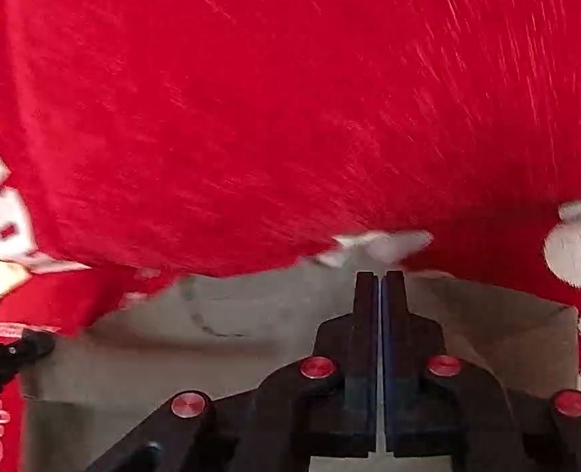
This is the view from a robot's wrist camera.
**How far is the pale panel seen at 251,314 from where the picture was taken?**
About 12.5 in.

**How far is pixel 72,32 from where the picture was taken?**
About 9.2 in.

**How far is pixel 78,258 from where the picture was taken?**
About 18.5 in.

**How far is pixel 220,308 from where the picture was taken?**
About 13.3 in.

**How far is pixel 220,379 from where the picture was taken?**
About 11.5 in.

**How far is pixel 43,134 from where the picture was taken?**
About 12.9 in.

